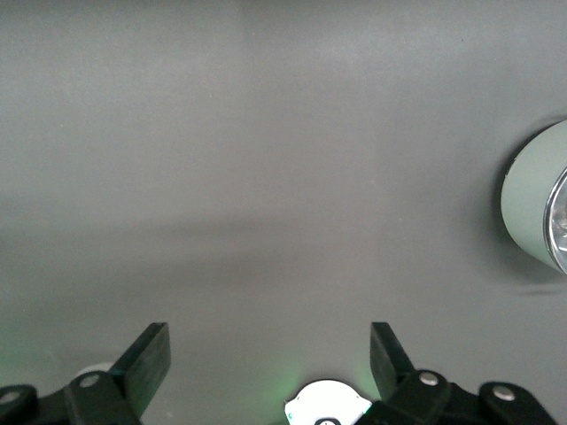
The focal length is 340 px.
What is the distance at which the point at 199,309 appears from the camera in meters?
0.674

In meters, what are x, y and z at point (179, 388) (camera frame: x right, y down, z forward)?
(-0.230, 0.376, 0.734)

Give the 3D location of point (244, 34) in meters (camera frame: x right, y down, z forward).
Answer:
(-0.065, -0.280, 0.530)

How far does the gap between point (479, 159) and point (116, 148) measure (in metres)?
0.617

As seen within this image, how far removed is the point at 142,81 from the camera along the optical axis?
21.91 inches

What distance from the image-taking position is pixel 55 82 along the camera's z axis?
0.565m

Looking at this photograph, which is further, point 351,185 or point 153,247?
point 153,247

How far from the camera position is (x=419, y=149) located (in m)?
0.566

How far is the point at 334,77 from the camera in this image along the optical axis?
0.541 metres

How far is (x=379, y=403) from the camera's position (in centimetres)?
9.0

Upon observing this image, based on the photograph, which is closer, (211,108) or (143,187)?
(211,108)

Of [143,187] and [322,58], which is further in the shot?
[143,187]

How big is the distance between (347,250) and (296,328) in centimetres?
19.1

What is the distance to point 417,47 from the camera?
52.3cm

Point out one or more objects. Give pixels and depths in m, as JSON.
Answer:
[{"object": "pale green pot", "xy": [530, 208], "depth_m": 0.498}]

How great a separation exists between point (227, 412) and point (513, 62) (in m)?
0.852

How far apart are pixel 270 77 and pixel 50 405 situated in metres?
0.524

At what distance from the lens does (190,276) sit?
0.655m
